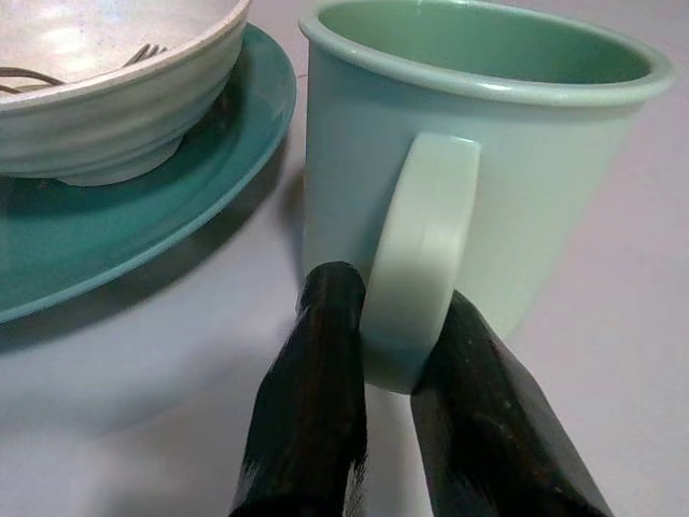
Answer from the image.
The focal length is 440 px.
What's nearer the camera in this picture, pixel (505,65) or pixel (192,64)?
pixel (192,64)

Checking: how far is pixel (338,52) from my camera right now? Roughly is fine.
roughly 87 millimeters

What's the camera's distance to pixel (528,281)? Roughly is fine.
roughly 127 millimeters

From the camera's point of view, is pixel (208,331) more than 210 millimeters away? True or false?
false

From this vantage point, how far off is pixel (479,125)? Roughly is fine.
roughly 80 millimeters

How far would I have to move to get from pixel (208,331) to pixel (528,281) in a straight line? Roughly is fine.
roughly 99 millimeters

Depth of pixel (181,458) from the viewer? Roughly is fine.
roughly 114 millimeters

